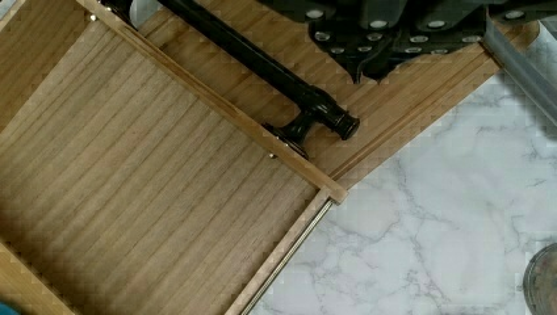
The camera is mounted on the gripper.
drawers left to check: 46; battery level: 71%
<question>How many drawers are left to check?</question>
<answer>There are 46 drawers left to check.</answer>
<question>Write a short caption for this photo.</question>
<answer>Wooden drawer above a marbled surface</answer>
<question>Checking: how far is the point at pixel column 407, row 99 from my camera right now?</question>
<answer>~17.0 inches</answer>
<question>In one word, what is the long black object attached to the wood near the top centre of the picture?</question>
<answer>Handle</answer>
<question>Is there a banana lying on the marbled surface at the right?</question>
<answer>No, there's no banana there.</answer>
